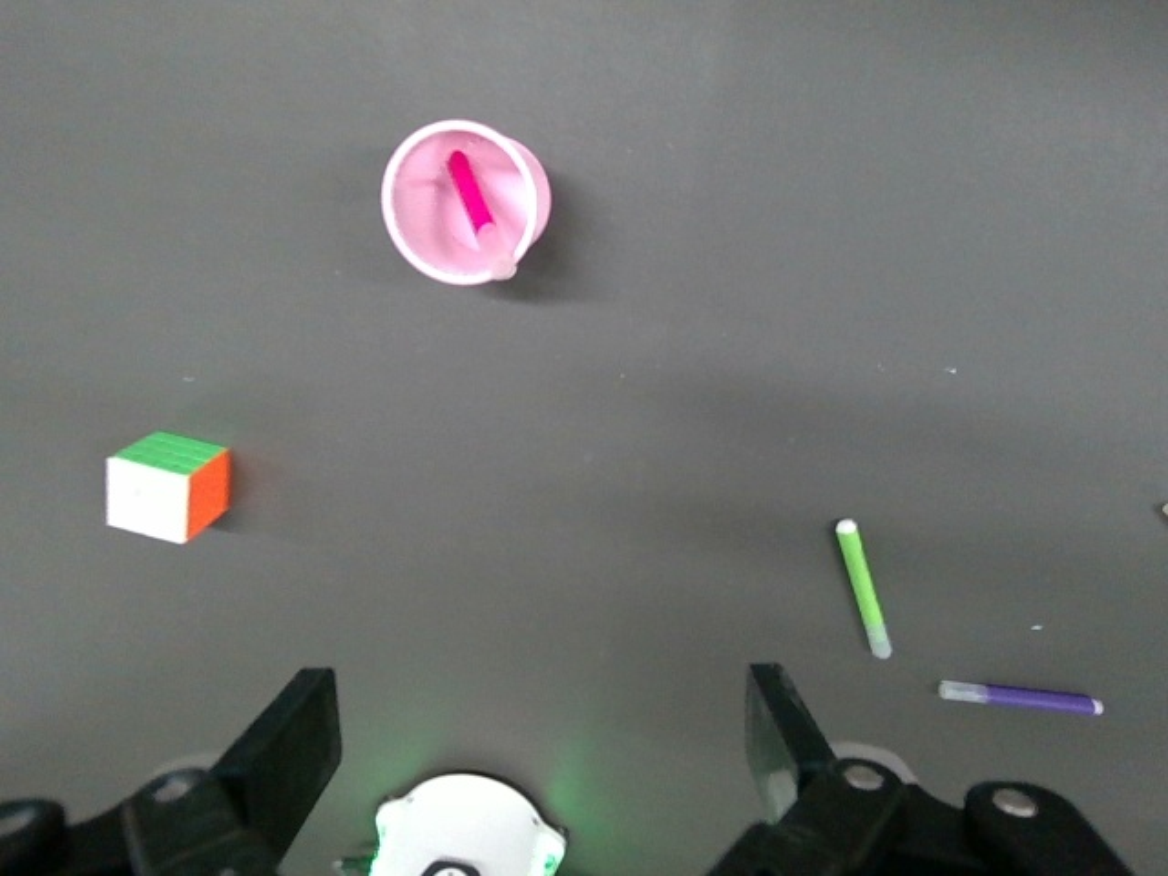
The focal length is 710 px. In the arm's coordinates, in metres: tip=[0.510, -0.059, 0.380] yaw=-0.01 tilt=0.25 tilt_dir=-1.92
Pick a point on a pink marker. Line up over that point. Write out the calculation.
Pink marker: pixel (488, 238)
Going straight down, the gripper lands at: (618, 363)
Error right in the picture ≈ -0.074 m
Error up in the picture ≈ 0.094 m
Picture right, in the arm's axes = (cos(yaw), sin(yaw)) = (cos(-0.01), sin(-0.01)) = (1.000, -0.010)
Picture up, in the arm's axes = (-sin(yaw), cos(yaw)) = (0.010, 1.000)
Move = error right × picture right + error up × picture up = -0.074 × (1.000, -0.010) + 0.094 × (0.010, 1.000) = (-0.073, 0.095) m
New position = tip + move = (0.510, -0.059) + (-0.073, 0.095) = (0.437, 0.036) m
Distance to move = √((-0.073)² + 0.095²) = 0.120 m
Lined up already (within 0.02 m)? 0.120 ≥ 0.02, so no
